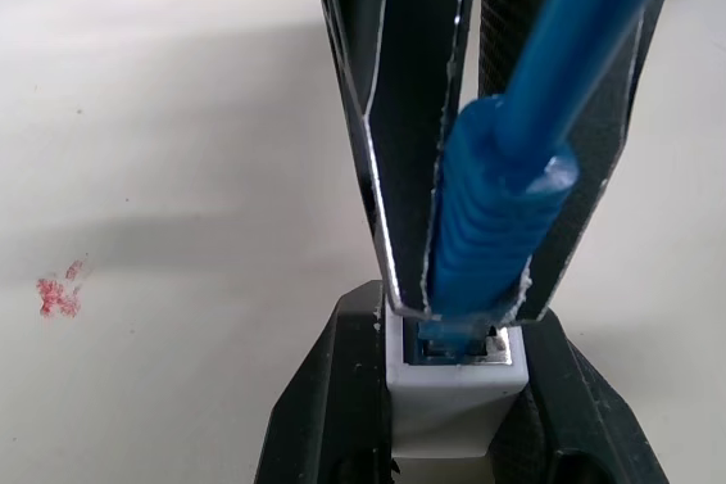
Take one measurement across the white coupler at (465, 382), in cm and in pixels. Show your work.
Real size ≈ 1.9 cm
Opposite edges: (386, 382), (527, 382)
Size in pixels = 527 - 386 = 141 px
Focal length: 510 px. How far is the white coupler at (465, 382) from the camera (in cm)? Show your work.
Distance = focal length · real size / size in pixels = 510 · 1.9 / 141 = 6.9 cm
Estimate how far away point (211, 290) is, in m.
0.113
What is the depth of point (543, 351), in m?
0.071
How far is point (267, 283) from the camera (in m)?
0.114
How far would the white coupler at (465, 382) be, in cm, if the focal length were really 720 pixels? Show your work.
Distance = focal length · real size / size in pixels = 720 · 1.9 / 141 = 9.7 cm
